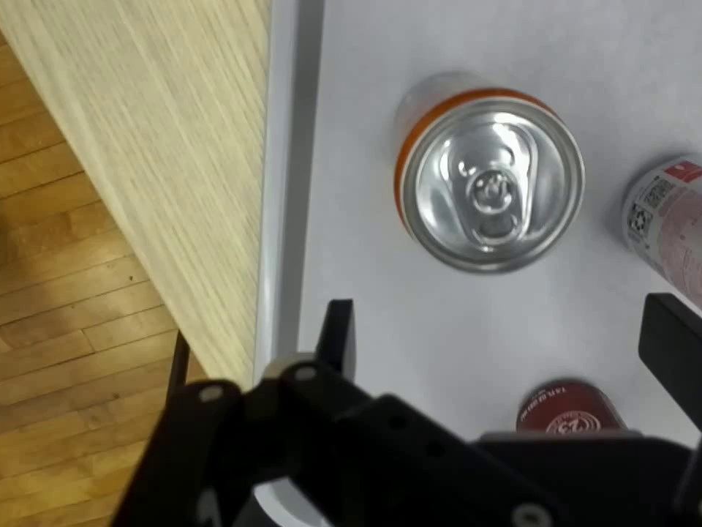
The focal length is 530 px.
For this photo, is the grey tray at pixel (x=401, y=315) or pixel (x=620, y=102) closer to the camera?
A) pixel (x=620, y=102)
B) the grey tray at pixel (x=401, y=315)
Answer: A)
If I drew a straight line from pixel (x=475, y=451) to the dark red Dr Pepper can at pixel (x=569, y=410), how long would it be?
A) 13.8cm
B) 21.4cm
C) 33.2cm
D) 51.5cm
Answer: B)
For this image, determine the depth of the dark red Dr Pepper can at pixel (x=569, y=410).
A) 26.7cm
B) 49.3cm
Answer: A)
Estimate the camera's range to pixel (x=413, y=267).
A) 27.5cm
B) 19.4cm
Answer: A)
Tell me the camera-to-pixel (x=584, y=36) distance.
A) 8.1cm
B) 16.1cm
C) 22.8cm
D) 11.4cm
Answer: C)
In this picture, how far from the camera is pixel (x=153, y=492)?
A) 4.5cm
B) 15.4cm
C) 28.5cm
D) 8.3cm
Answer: D)
